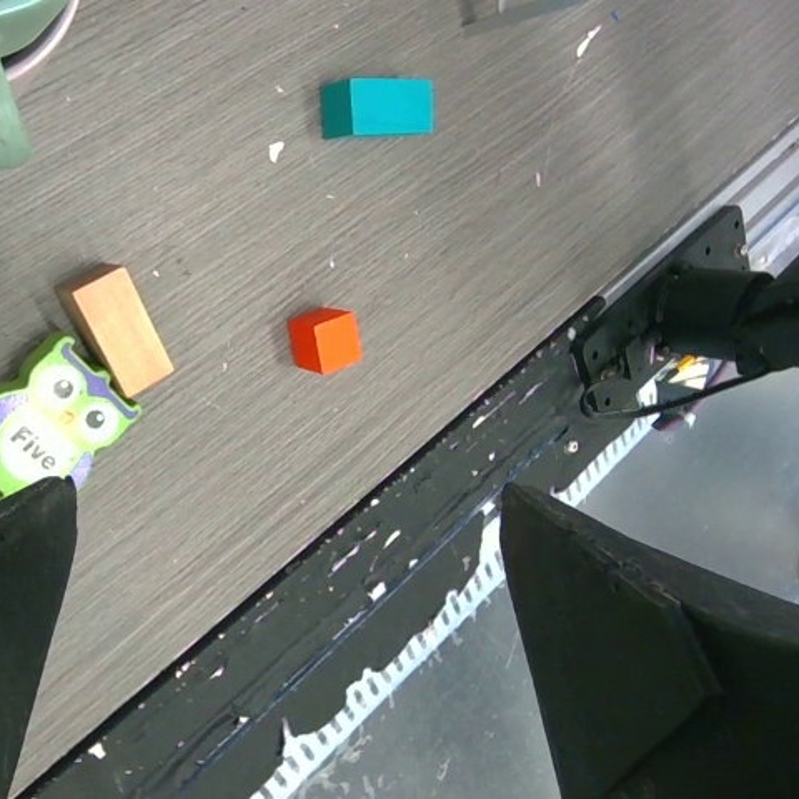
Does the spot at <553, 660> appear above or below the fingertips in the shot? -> below
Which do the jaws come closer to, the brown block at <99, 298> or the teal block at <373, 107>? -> the brown block
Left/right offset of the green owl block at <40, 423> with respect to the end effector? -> left 101mm
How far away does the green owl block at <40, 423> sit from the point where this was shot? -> 291mm
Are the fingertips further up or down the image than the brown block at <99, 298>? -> down
